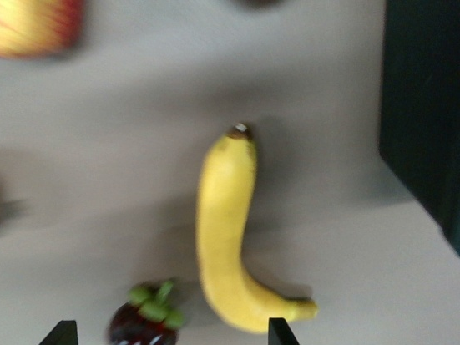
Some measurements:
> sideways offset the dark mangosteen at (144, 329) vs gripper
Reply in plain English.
3.1 centimetres left to line up with the dark mangosteen at (144, 329).
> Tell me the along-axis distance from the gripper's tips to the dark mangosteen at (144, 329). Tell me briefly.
Something like 9.7 centimetres.
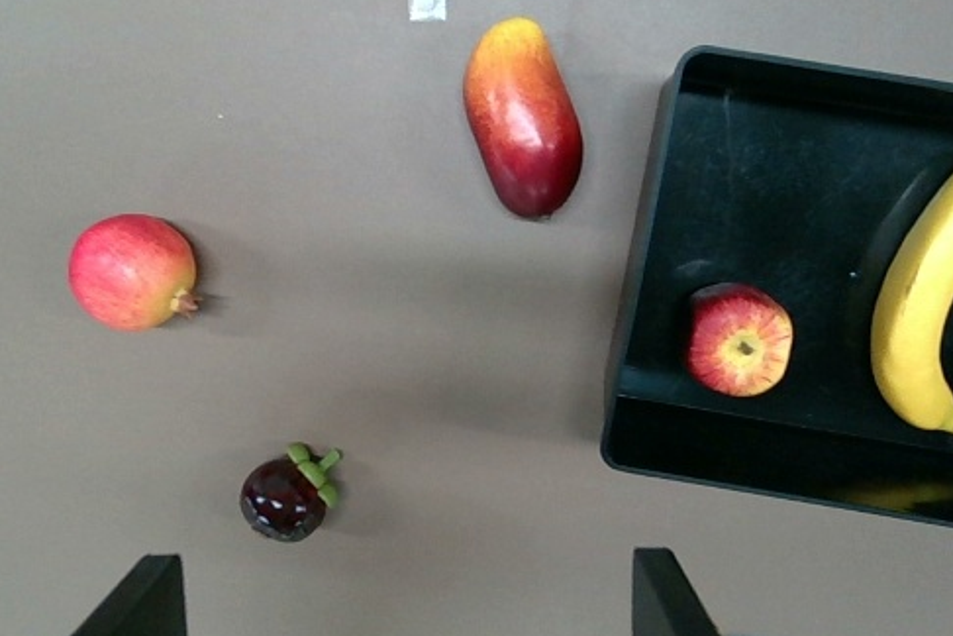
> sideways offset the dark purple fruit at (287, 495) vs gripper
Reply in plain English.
11.0 centimetres left to line up with the dark purple fruit at (287, 495).
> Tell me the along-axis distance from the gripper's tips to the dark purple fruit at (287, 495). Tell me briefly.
Something like 35.0 centimetres.
